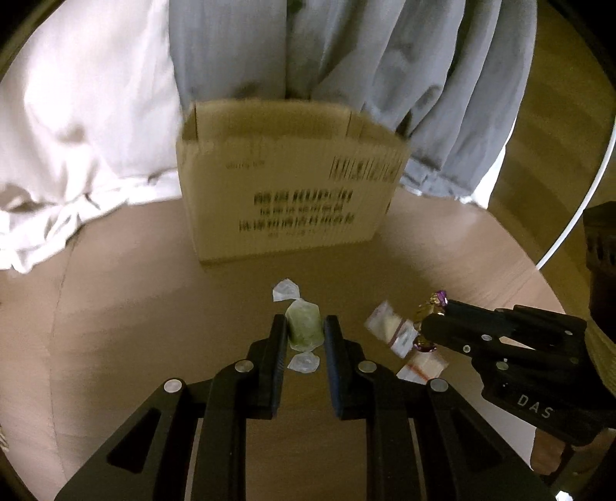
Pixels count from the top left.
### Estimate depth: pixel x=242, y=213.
That's 221 mm.

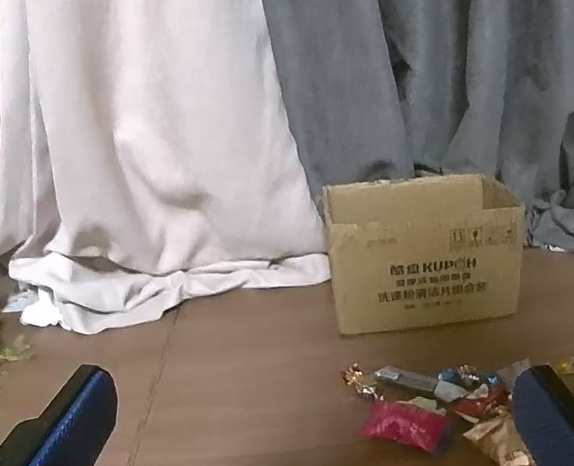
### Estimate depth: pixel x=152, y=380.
That's 536 mm.

